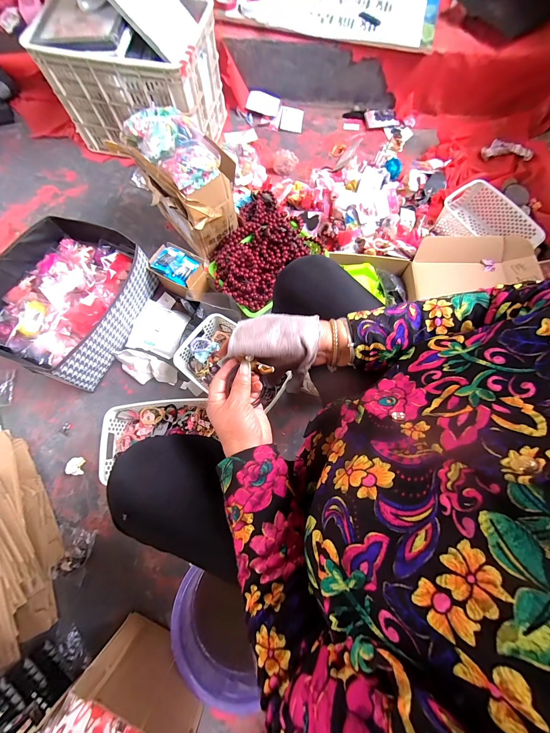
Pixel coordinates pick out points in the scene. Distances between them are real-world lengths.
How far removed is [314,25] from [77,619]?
6.710 ft

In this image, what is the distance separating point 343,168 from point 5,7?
140.3 centimetres

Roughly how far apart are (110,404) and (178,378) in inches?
7.96

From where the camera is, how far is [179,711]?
482 millimetres

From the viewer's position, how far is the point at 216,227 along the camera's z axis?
830mm

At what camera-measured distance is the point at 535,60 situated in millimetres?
1008

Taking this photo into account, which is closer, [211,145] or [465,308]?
[465,308]

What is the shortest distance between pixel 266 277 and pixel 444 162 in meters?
0.84

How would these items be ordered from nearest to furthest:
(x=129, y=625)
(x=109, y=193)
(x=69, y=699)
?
(x=69, y=699) → (x=129, y=625) → (x=109, y=193)

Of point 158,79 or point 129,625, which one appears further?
point 158,79

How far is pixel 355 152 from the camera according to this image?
106.0 cm

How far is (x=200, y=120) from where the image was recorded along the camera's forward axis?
966 millimetres

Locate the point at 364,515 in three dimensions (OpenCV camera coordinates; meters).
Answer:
(0.064, 0.106, 0.195)

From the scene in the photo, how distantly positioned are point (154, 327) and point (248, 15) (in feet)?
4.18

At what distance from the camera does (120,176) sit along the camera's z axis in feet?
3.55

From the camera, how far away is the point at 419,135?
3.672 feet

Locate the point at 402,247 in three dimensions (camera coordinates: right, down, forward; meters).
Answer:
(0.410, -0.384, 0.882)

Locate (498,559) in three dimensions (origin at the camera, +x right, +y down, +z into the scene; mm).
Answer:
(108, 93, 132)

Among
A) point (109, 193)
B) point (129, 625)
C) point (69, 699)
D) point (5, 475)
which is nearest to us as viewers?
point (69, 699)

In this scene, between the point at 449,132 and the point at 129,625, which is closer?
the point at 129,625

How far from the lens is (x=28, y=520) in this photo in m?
0.67

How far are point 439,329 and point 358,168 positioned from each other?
1.05 metres

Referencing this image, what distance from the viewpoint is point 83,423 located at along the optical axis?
0.78 meters
